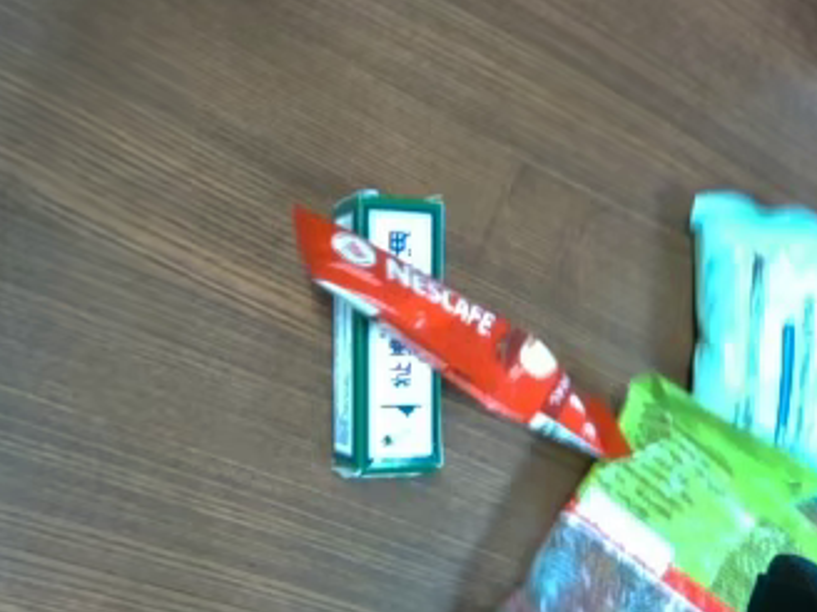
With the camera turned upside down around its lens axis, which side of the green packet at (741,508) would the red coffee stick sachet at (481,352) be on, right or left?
right
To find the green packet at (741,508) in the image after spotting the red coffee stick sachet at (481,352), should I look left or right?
right
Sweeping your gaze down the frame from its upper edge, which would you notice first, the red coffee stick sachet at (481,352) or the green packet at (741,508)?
the red coffee stick sachet
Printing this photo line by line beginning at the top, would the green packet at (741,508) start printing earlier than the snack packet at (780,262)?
no
